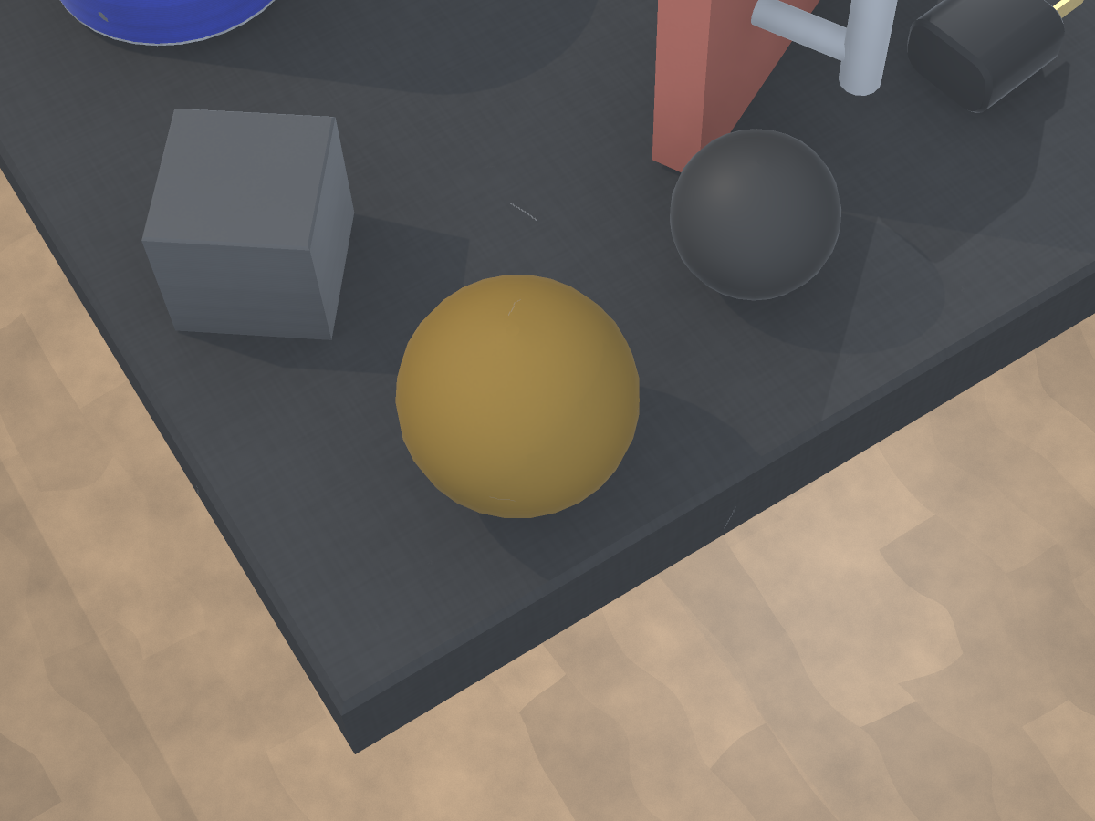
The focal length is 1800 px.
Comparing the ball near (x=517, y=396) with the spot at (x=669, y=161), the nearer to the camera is the ball near (x=517, y=396).
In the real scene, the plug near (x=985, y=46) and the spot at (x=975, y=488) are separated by 100 cm, point to point.
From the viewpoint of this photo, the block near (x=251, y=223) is 43 cm away.
